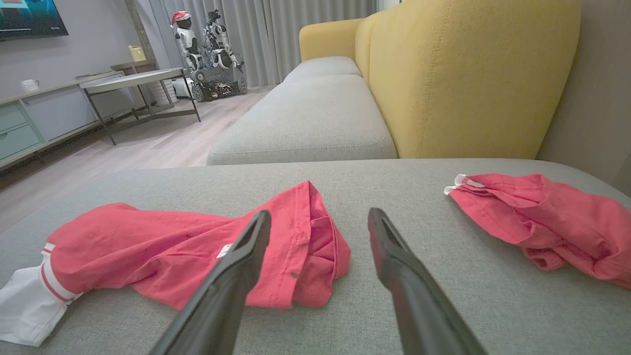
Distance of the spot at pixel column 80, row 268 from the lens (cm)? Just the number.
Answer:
24.6
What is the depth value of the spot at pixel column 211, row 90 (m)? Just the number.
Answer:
3.128
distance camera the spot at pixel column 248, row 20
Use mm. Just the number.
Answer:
3268
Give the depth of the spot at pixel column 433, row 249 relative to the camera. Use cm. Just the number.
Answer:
26.9
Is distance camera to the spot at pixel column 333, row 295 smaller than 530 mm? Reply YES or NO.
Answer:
YES
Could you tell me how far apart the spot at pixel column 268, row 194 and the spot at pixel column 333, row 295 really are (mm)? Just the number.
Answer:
206
